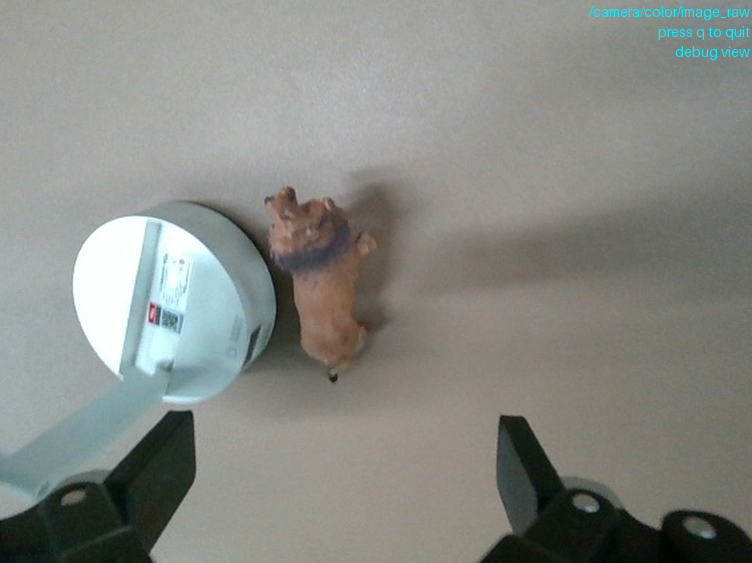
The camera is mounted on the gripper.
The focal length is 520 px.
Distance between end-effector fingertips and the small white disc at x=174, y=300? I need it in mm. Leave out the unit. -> 181
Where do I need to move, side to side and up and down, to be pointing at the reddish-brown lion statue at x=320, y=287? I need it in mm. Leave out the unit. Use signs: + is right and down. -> (-16, -38)
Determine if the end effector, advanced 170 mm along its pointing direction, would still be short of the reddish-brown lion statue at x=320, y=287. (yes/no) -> no
